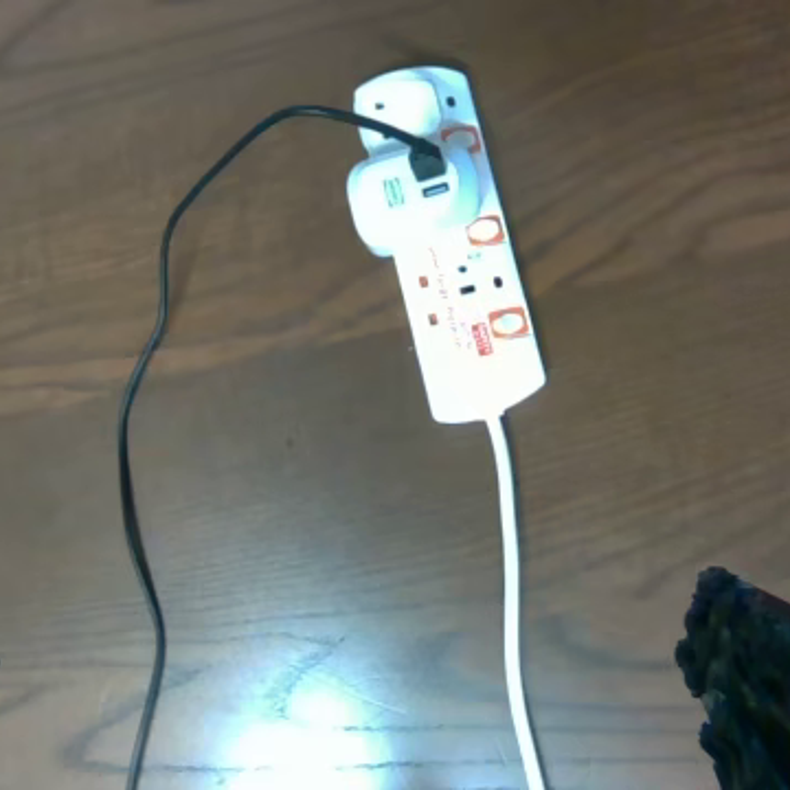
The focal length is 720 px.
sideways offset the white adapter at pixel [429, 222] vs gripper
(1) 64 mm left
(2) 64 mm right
(2)
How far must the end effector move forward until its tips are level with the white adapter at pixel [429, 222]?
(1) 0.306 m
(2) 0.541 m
(1)
